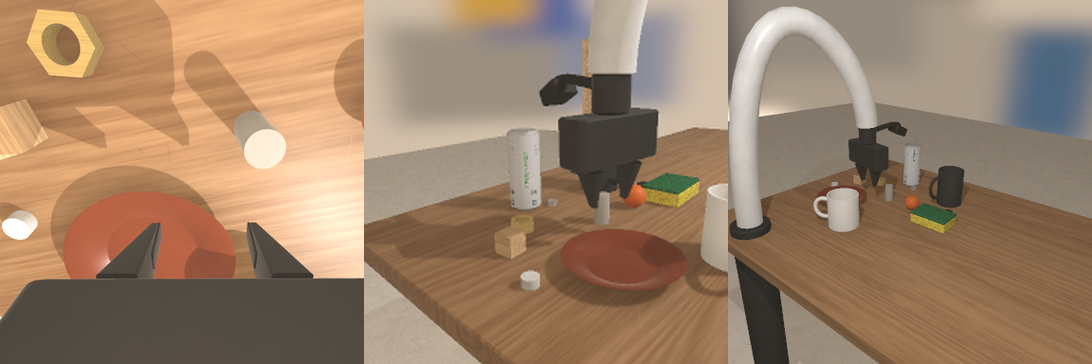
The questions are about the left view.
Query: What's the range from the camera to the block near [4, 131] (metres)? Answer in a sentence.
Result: The depth of the block near [4, 131] is 0.16 m.
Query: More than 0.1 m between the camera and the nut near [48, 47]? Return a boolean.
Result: True
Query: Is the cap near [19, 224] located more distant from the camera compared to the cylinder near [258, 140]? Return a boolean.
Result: True
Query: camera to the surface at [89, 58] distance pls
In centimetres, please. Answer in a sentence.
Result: The surface at [89, 58] sits 15 cm from the camera.
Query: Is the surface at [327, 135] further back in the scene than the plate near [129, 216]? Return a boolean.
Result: False
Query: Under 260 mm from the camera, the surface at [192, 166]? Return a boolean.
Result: True
